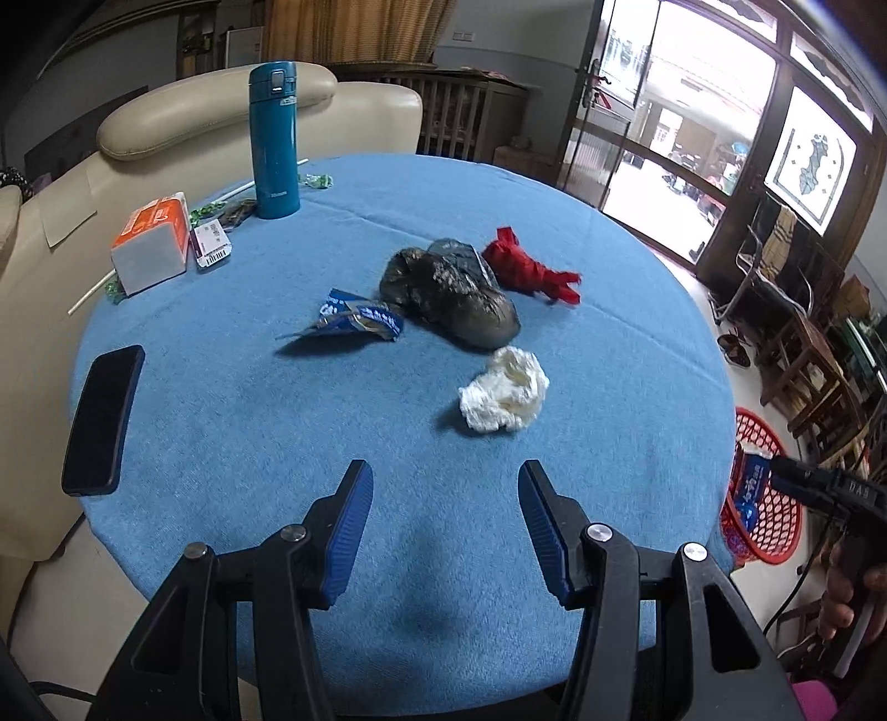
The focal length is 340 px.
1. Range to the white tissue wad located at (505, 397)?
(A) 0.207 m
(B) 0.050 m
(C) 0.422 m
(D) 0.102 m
A
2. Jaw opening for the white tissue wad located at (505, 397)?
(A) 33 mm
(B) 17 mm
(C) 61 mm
C
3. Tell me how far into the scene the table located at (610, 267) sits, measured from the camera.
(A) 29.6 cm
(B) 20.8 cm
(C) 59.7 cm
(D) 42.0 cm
D
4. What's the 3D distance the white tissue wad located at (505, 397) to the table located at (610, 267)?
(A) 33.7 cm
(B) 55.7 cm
A
